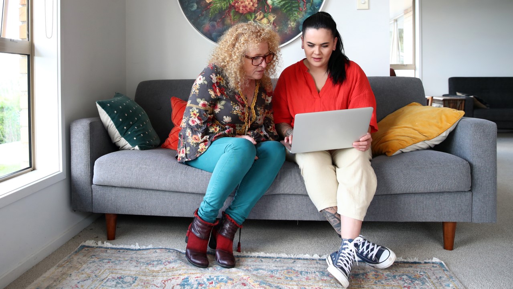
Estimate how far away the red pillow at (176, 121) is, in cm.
220.1
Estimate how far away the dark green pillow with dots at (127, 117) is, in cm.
200.2
